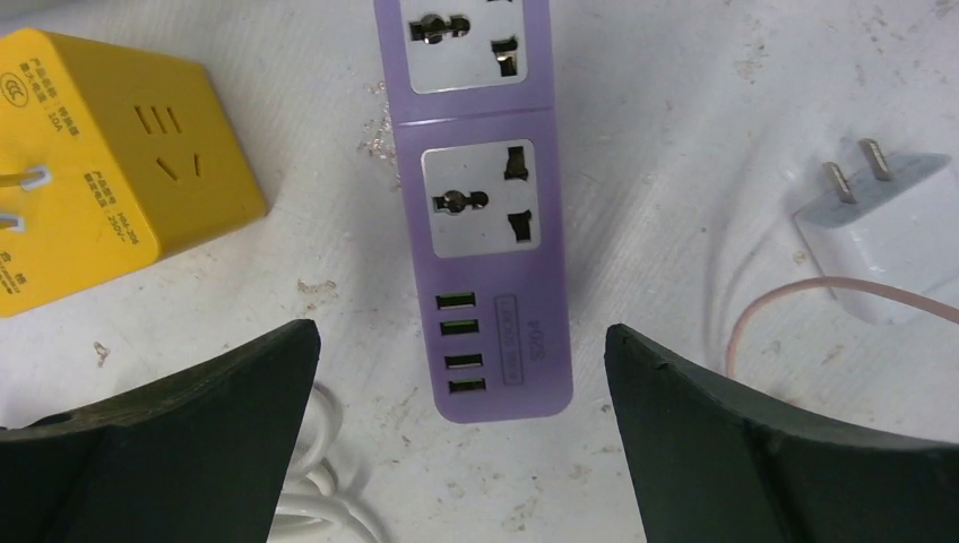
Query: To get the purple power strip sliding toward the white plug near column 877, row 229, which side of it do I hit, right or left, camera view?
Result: left
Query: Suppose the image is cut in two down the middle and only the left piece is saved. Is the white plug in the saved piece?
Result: no
